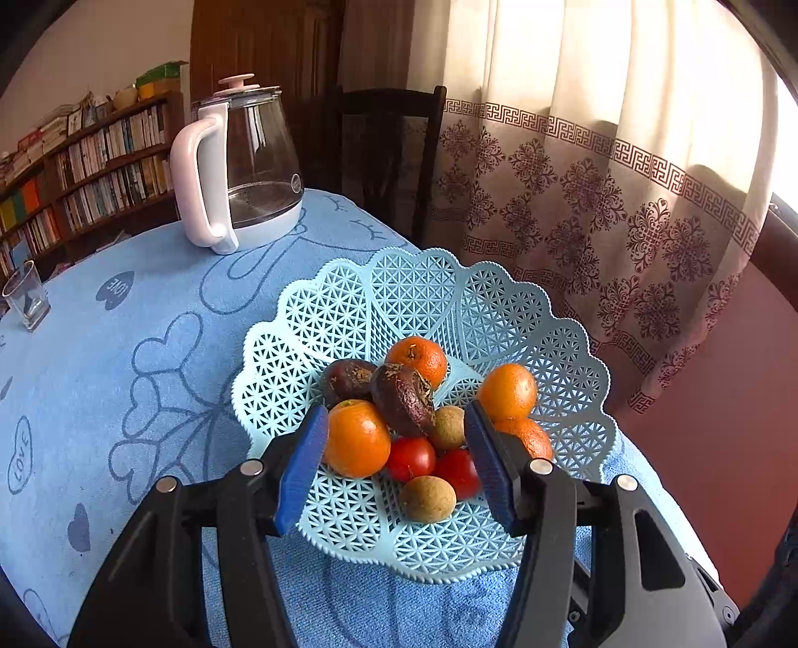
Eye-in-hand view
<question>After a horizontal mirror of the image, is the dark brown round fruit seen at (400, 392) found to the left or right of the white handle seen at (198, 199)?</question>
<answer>Left</answer>
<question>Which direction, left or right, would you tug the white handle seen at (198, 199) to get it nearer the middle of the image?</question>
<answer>Right</answer>
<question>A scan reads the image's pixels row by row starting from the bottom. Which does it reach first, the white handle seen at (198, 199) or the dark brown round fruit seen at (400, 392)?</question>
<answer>The dark brown round fruit</answer>
